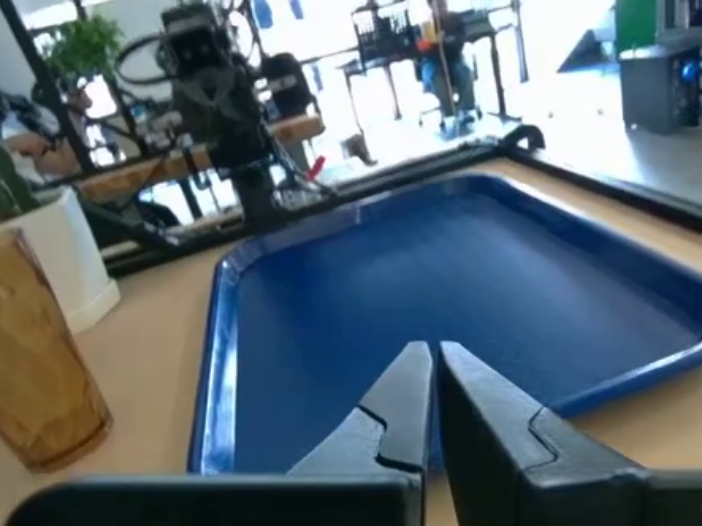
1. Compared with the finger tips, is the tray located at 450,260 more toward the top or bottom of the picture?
The tray located at 450,260 is closer to the top edge than the finger tips.
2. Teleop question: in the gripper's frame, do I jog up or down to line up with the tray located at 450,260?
Move down.
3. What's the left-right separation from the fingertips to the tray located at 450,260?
Just about 4.4 centimetres right.
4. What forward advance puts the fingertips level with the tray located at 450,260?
I'd say 40.0 centimetres.
